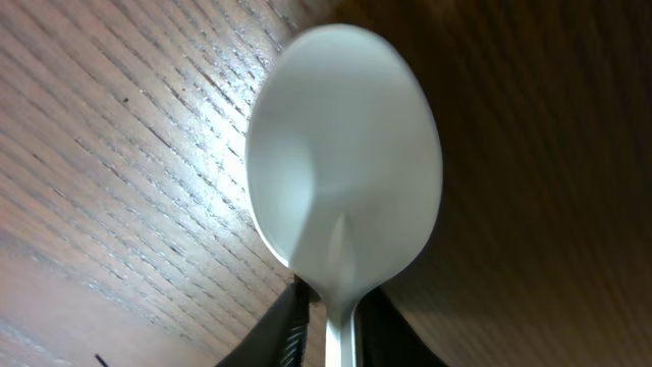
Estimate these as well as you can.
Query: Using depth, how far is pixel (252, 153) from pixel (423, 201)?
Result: 0.037 meters
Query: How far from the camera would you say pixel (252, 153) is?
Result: 0.068 meters
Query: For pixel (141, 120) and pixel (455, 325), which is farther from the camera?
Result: pixel (455, 325)
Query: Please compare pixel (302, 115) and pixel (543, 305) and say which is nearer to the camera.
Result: pixel (302, 115)
